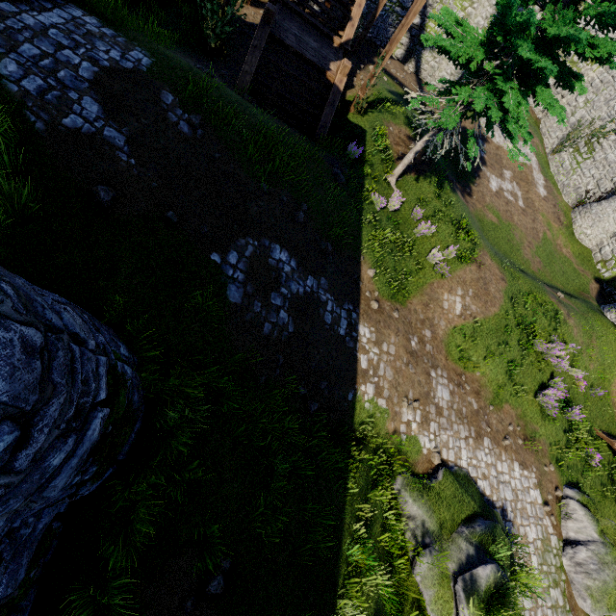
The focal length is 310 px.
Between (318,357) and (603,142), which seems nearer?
(318,357)

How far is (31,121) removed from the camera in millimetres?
4883

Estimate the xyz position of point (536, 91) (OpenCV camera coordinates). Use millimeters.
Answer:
(7202, -6807, 9703)

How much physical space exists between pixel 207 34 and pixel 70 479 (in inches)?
578

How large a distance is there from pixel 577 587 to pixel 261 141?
675 inches

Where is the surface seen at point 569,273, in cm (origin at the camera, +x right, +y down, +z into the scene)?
(1788, -234, 2108)

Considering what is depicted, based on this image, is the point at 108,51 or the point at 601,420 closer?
the point at 108,51

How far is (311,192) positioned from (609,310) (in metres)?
20.6

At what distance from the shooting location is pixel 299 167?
9.14 meters

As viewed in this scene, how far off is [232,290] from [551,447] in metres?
14.4

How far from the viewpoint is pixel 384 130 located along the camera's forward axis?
13742mm

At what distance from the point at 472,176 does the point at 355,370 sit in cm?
1726

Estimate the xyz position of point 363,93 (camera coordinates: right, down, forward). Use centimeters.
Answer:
(231, -895, 1288)

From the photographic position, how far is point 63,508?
4066mm

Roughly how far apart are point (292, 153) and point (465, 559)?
1202cm

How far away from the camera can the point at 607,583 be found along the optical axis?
10055mm

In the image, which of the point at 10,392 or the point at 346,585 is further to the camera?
the point at 346,585

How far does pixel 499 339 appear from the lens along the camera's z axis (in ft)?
42.5

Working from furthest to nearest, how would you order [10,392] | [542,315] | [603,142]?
1. [603,142]
2. [542,315]
3. [10,392]

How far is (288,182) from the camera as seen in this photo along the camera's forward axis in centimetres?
848

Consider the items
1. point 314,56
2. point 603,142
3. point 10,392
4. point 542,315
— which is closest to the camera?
point 10,392

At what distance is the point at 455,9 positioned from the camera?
63.1 ft

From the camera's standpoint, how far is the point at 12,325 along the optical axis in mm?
2150
